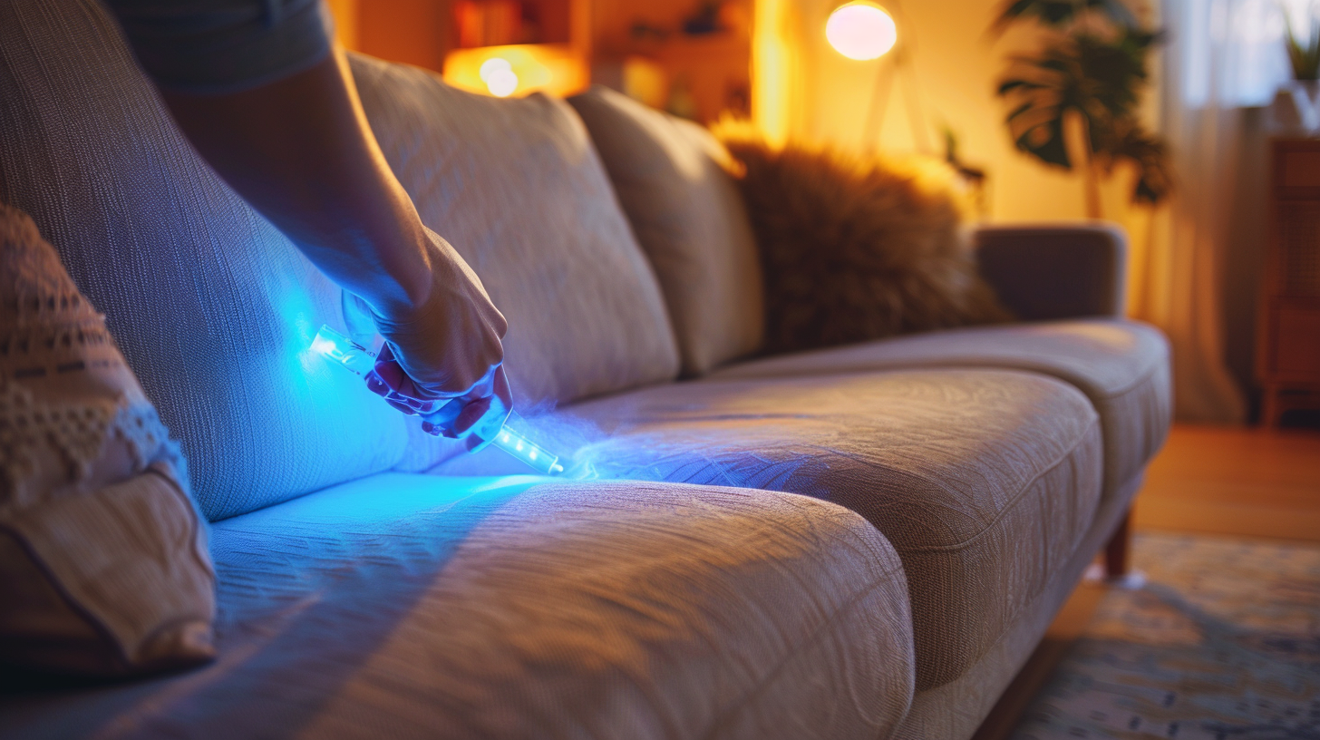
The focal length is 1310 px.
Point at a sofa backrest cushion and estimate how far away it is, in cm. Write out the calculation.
Position in the image: (524, 233)
Edge pixels: (358, 54), (627, 387)
Span in the image = √((627 − 358)² + (387 − 54)²) = 428 px
Real span ≈ 48.2 cm
Distance = focal length × real span ÷ span in the image = 1310 × 48.2 ÷ 428 = 147.5 cm
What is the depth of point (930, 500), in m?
1.09
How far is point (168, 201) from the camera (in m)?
1.05
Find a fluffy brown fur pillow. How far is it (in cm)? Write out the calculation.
Position in the image: (857, 248)
Edge pixels: (743, 196), (1010, 317)
Span in the image = √((1010 − 743)² + (317 − 196)²) = 293 px
Real span ≈ 48.1 cm
Distance = focal length × real span ÷ span in the image = 1310 × 48.1 ÷ 293 = 215.1 cm
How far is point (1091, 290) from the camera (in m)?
2.39
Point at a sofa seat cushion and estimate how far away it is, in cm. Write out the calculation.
Position in the image: (897, 473)
Edge pixels: (576, 406), (1087, 525)
Span in the image = √((1087 − 576)² + (525 − 406)²) = 525 px
Real span ≈ 48.6 cm
Distance = focal length × real span ÷ span in the image = 1310 × 48.6 ÷ 525 = 121.3 cm
